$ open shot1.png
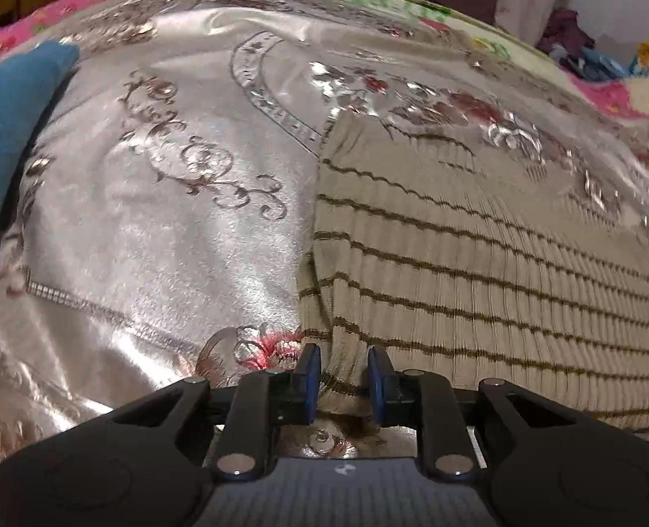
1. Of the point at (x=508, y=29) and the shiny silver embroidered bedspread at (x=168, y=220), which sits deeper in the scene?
The farther one is the point at (x=508, y=29).
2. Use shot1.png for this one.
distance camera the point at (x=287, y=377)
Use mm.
It's 107 millimetres away.
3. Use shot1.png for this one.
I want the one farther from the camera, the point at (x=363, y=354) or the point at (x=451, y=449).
the point at (x=363, y=354)
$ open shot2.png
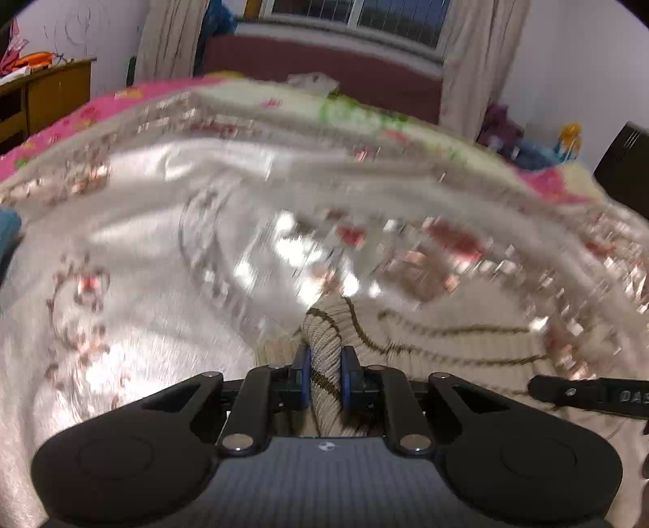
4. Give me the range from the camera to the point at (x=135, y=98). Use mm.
It's roughly 531 millimetres from the lens.
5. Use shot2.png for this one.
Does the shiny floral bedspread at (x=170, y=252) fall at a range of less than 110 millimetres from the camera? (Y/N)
N
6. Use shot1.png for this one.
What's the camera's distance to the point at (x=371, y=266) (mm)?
Estimated at 201 millimetres.
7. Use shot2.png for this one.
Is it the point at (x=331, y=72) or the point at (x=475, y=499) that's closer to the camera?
Pretty sure it's the point at (x=475, y=499).
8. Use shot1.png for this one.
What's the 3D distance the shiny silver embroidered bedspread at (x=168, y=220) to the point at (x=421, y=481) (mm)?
Just about 197 millimetres.
